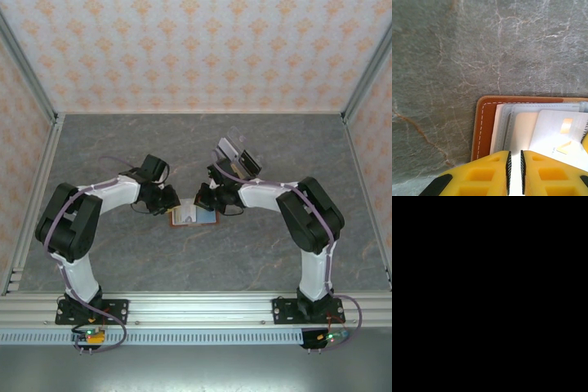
the pale credit card at <562, 128> horizontal offset from tool tip: Right: 3.3 centimeters
tool-frame up/down offset to the pale credit card at <562, 128>: Up: 0.3 centimeters
